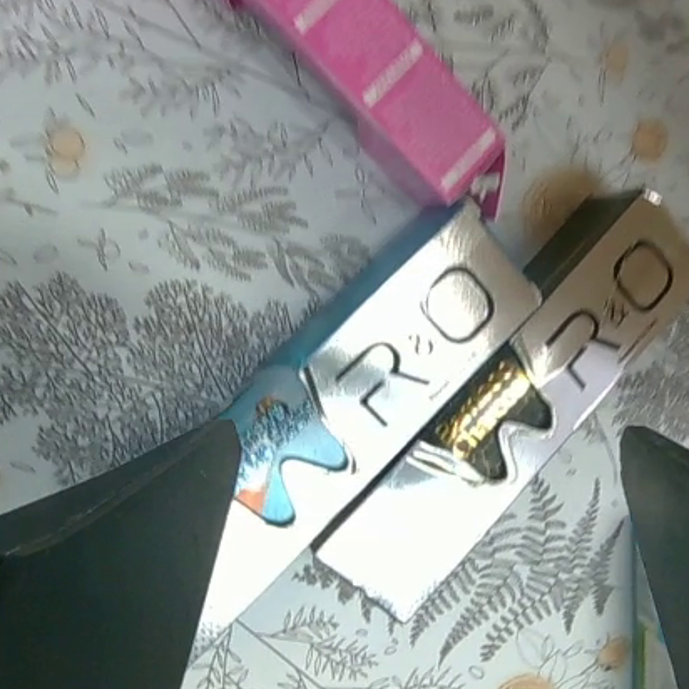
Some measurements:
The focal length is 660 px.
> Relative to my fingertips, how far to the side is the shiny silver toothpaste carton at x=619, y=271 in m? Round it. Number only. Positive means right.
0.07
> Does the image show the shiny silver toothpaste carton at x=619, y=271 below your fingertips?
no
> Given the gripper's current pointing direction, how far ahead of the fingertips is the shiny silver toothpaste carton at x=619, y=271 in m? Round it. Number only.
0.10
